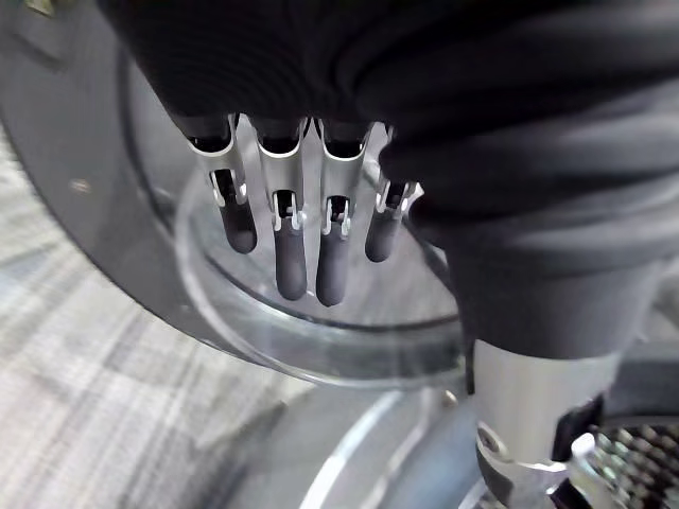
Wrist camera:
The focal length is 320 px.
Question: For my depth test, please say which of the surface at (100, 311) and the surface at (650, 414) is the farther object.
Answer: Looks like the surface at (100, 311).

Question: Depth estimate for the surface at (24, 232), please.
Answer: Somewhere near 466 mm.

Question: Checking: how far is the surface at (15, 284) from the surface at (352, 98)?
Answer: It's about 580 mm.

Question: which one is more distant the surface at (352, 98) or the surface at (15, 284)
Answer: The surface at (15, 284) is deeper.

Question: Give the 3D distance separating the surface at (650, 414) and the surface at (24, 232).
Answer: Estimated: 734 mm.

